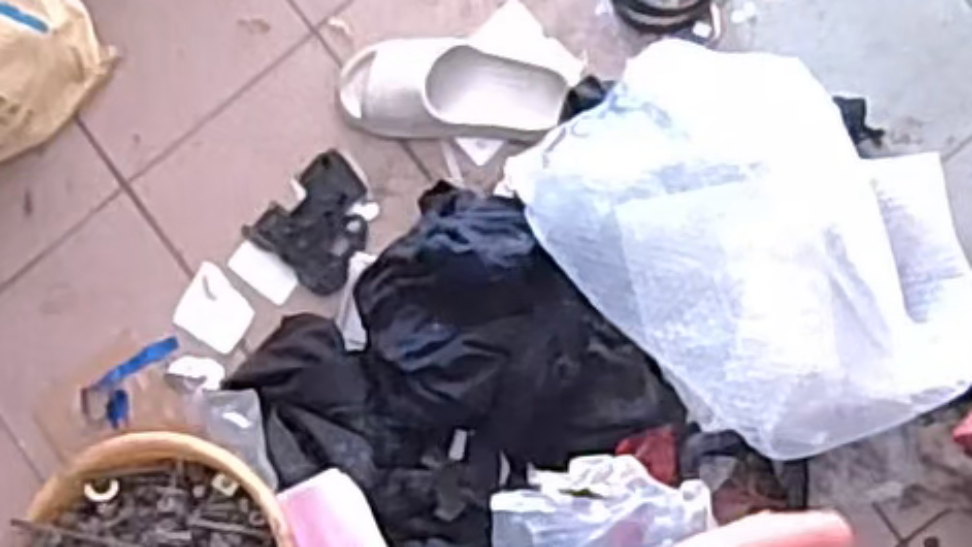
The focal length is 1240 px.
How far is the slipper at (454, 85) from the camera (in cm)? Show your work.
Edge pixels: (337, 86), (570, 94)
Physical span parallel to the image plane ≈ 27.7 cm
Apparent span = √((570 − 337)² + (94 − 86)²) = 233 px
Depth = focal length × physical span ÷ apparent span = 1240 × 27.7 ÷ 233 = 147.4 cm
